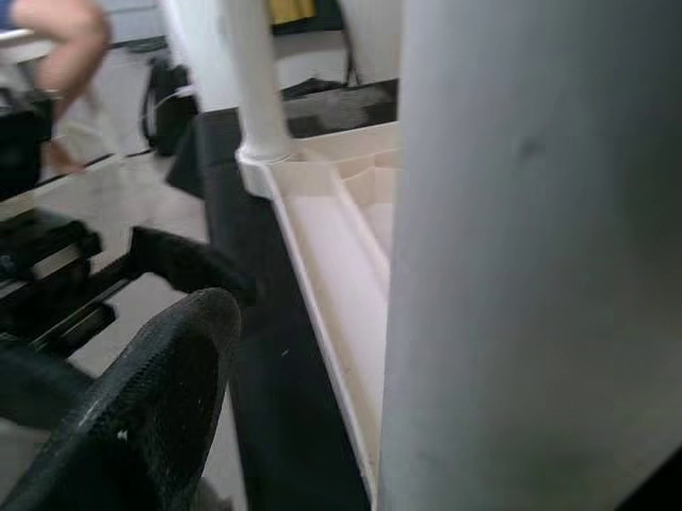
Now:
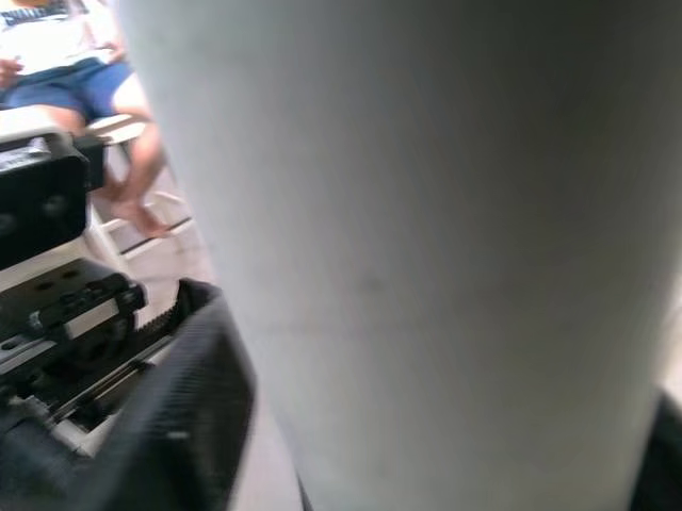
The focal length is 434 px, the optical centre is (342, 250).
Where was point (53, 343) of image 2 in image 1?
[24, 283]
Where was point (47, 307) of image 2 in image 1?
[16, 251]
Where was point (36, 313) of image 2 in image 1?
[7, 256]
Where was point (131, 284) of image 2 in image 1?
[89, 231]
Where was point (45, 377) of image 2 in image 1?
[11, 315]
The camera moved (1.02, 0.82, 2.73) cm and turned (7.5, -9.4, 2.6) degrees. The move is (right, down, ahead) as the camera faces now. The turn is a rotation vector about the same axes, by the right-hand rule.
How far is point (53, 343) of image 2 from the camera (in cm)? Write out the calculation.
In image 1: (24, 283)
Lens distortion: small
Without the rotation = (24, 283) rotated by (-7.5, 9.4, -2.6) degrees = (120, 347)
Parallax in x = 120 - 53 = 67 px
Pixels from centre = 120 - 342 = -222 px
Depth = (focal length * move right - pixels from centre * move ahead) / parallax = (434 * 1.02 - (-222) * 2.73) / 67 = (442.68 - (-606.06)) / 67 = 1048.74 / 67 = 15.7 cm
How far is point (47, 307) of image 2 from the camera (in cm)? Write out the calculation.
In image 1: (16, 251)
Lens distortion: small
Without the rotation = (16, 251) rotated by (-7.5, 9.4, -2.6) degrees = (115, 317)
Parallax in x = 115 - 47 = 68 px
Pixels from centre = 115 - 342 = -227 px
Depth = (focal length * move right - pixels from centre * move ahead) / parallax = (434 * 1.02 - (-227) * 2.73) / 68 = (442.68 - (-619.71)) / 68 = 1062.39 / 68 = 15.6 cm
